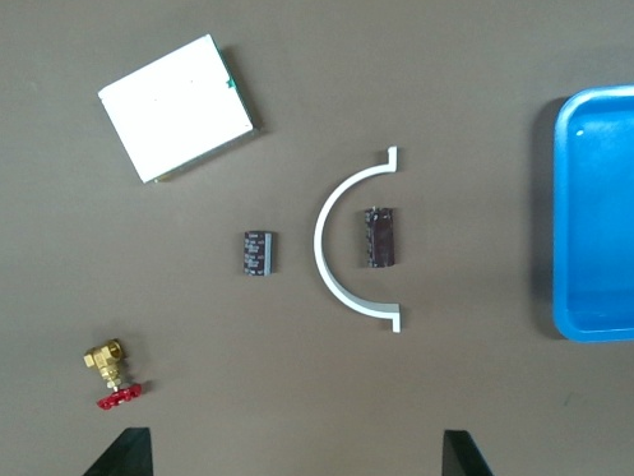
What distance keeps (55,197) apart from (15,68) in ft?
0.462

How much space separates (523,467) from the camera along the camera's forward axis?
1.900ft

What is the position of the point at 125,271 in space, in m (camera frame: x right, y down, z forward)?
(-0.222, 0.039, 0.575)

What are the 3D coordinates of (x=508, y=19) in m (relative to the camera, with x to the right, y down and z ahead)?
(0.195, -0.222, 0.511)

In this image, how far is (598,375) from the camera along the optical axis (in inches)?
21.93

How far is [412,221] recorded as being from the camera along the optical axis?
0.546 meters

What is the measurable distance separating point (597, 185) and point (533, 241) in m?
0.088

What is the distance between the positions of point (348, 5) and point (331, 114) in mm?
109

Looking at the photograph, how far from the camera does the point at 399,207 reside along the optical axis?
54.5cm

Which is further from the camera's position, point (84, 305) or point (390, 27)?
point (84, 305)

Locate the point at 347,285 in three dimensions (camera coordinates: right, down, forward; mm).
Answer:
(35, 54, 561)

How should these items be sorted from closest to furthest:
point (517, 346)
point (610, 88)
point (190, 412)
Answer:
point (610, 88)
point (517, 346)
point (190, 412)

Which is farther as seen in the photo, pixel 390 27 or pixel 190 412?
pixel 190 412

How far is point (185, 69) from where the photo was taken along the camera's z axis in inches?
19.71

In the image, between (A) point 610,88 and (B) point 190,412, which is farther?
(B) point 190,412

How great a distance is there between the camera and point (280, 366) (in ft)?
1.903

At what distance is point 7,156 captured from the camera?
0.563 m

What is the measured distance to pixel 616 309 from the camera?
542 millimetres

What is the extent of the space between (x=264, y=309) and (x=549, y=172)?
0.348 m

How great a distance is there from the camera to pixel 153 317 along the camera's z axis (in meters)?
0.581

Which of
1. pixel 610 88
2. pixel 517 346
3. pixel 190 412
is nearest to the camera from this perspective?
pixel 610 88

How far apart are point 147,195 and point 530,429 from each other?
20.64 inches

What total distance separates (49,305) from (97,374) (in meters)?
0.100
